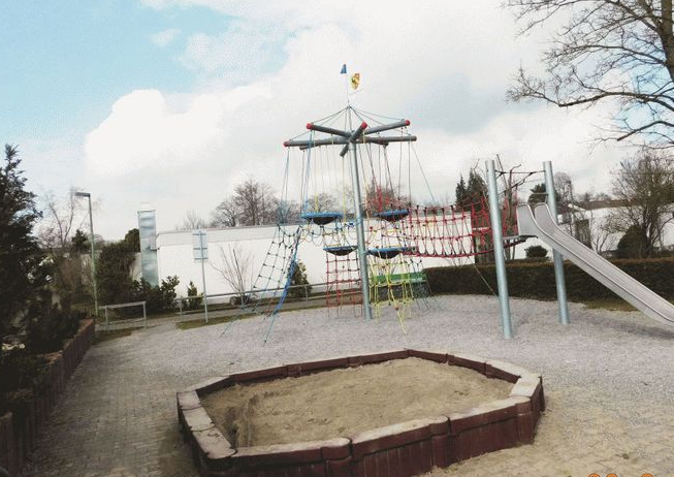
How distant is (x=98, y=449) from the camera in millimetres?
5450

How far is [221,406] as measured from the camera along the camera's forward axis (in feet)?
19.5

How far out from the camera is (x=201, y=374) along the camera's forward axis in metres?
9.03

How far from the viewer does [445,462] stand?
3.94 metres

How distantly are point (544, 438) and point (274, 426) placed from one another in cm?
254

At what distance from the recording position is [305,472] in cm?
368

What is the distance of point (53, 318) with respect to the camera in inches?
377

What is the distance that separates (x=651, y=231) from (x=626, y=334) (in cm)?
1860

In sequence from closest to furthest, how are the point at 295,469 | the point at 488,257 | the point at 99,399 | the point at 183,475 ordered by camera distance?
1. the point at 295,469
2. the point at 183,475
3. the point at 99,399
4. the point at 488,257

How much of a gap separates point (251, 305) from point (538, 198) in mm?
23598

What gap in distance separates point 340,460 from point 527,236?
765 centimetres

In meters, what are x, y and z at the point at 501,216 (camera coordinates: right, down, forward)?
(3.35, -0.45, 9.87)

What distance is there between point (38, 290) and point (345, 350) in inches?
216

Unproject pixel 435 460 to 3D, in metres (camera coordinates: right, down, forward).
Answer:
(0.78, 1.77, 3.91)

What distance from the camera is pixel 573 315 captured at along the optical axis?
11963 millimetres

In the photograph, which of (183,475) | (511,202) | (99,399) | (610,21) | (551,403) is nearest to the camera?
(183,475)

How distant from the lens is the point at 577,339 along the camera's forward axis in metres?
8.81

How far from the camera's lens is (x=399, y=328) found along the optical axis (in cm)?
1226

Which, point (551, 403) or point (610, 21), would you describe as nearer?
point (551, 403)

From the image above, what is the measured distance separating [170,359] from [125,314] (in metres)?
15.8

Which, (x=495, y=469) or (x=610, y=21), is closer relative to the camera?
(x=495, y=469)

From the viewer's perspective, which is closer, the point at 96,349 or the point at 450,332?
the point at 450,332

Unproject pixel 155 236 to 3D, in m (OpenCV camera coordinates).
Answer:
(-9.85, -0.09, 27.75)
